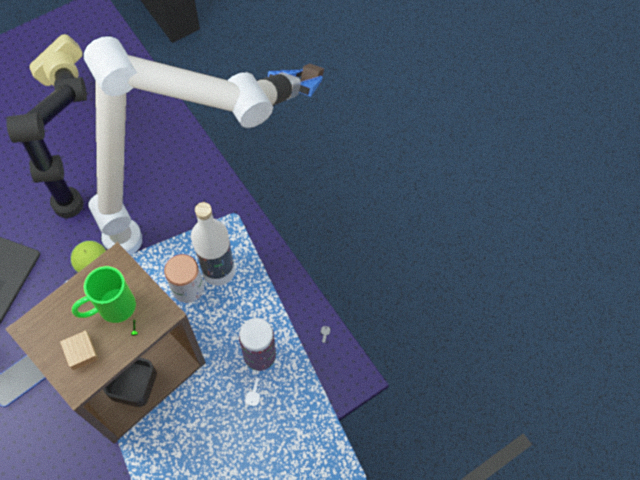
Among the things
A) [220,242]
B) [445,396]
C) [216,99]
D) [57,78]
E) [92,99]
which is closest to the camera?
[216,99]

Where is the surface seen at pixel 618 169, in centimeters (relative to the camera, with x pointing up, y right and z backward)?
(27.3, 115.8, -296.0)

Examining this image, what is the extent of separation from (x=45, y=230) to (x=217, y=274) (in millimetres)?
443

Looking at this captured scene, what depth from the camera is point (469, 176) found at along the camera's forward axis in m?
2.93

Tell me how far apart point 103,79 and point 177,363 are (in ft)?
2.16

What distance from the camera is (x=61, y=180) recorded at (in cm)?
169.6

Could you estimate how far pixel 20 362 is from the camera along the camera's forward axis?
1642 millimetres

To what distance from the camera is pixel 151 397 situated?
1.61m

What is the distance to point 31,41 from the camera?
2.02m

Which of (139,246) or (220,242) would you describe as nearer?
(220,242)

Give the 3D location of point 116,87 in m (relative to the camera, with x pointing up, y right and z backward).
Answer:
(0.255, -0.341, -1.278)

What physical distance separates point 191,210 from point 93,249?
0.25m

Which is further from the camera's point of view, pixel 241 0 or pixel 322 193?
pixel 241 0

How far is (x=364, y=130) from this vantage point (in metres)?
3.01

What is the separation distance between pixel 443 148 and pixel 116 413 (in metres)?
1.81

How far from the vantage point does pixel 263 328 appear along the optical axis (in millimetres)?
1532

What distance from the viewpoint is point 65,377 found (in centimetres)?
132.3
